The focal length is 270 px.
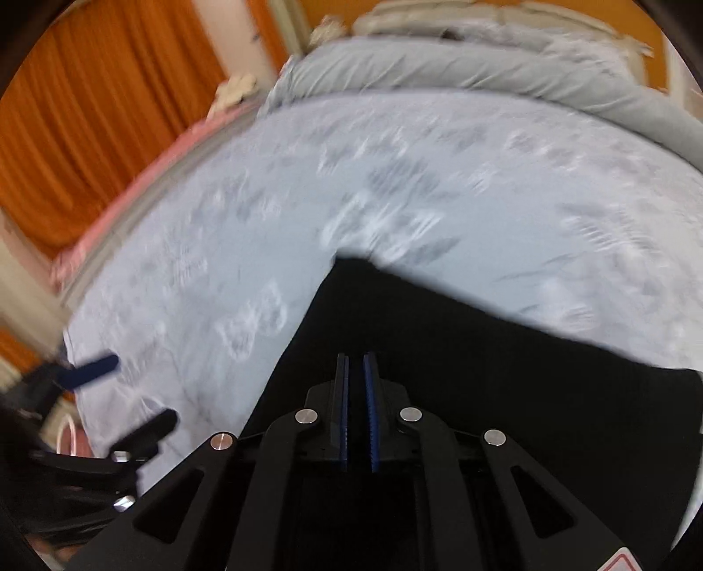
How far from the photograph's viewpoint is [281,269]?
27.0 centimetres

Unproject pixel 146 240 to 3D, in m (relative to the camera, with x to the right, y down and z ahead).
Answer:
(-0.439, -0.116, 0.449)

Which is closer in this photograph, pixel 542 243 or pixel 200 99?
pixel 542 243

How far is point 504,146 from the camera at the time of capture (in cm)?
32.3

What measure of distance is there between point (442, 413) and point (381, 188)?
26.5cm

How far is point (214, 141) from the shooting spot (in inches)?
54.15

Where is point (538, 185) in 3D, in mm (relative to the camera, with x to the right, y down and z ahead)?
(224, -134, 254)

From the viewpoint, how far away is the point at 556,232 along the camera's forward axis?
0.683 feet

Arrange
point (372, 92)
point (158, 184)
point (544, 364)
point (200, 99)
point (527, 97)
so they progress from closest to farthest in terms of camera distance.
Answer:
point (544, 364), point (527, 97), point (372, 92), point (158, 184), point (200, 99)

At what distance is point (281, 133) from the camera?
0.595 meters

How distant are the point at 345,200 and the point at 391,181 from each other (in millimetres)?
64

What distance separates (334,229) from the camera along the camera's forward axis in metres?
0.287

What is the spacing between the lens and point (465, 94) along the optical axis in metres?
0.529

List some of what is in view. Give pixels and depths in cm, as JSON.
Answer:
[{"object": "pants", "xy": [483, 359], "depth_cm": 15.4}]

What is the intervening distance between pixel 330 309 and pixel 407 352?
0.066 m

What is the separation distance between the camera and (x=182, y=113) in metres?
1.513

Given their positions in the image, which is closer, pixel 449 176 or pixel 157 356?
pixel 157 356

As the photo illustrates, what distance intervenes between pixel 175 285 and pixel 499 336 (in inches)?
14.70
